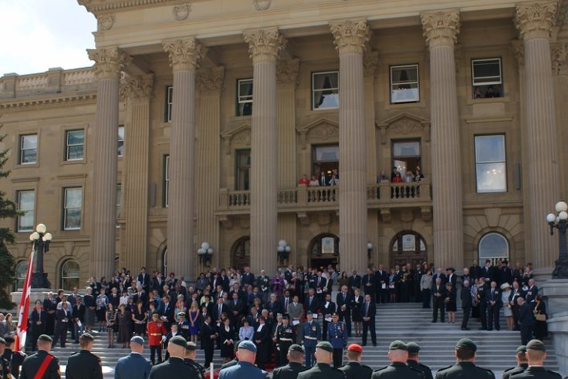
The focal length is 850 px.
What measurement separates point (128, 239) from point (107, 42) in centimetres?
905

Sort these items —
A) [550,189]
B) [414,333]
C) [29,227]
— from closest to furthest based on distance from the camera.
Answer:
[414,333] → [550,189] → [29,227]

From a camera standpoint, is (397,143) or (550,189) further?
(397,143)

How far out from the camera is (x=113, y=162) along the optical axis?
119 ft

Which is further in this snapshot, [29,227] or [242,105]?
[29,227]

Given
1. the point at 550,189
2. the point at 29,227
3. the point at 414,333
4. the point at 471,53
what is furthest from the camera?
the point at 29,227

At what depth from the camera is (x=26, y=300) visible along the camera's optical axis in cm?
2108

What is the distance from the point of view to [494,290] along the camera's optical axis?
25948 millimetres

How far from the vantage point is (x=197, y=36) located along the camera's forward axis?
36214mm

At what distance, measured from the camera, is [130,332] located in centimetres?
2732

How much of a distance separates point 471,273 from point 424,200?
22.4ft

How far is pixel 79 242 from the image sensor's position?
155ft

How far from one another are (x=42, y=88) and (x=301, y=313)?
30581 millimetres

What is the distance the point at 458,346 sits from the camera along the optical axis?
945 centimetres

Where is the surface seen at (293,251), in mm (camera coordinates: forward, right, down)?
(37259, 424, 2716)

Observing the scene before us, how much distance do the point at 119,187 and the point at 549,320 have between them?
1131 inches

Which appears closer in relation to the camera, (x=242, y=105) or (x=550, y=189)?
(x=550, y=189)

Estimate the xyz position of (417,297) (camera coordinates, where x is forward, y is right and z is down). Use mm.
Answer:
(30874, 4863, 3935)

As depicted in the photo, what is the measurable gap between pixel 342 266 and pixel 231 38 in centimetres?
1108

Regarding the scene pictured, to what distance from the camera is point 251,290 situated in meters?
28.2

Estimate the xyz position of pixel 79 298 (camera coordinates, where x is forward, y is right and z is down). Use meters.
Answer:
(29.40, -7.03, 3.74)

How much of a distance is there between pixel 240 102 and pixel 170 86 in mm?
3804

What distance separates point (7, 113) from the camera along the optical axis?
50912 millimetres
